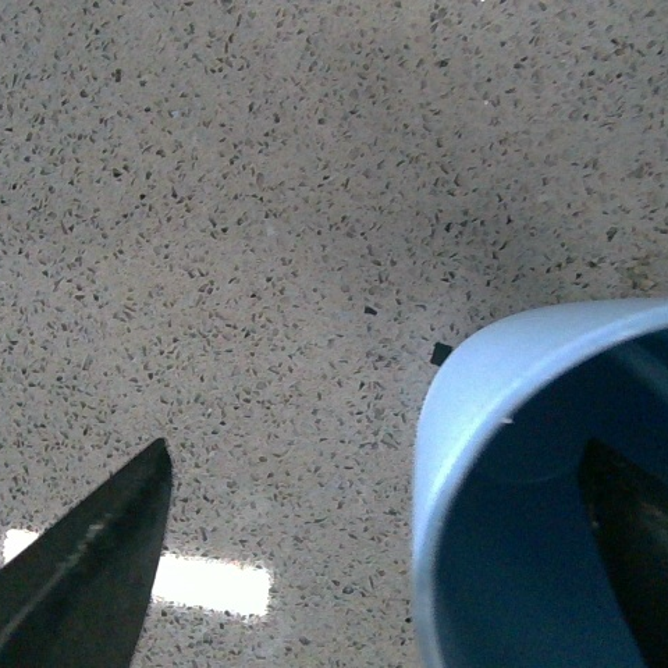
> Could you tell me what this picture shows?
A close-up view looking down at a speckled grey surface, with part of a blue, round-rimmed container at the lower right and two blurry dark gripper fingers at the bottom corners.
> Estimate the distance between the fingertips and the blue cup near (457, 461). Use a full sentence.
The straight-line distance between the gripper tips and the blue cup near (457, 461) is 1.5in.
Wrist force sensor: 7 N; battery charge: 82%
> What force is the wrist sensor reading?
7 N
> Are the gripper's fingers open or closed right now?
The gripper is open, with its two dark fingers spread wide apart.
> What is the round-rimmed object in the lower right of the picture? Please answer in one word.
Cup
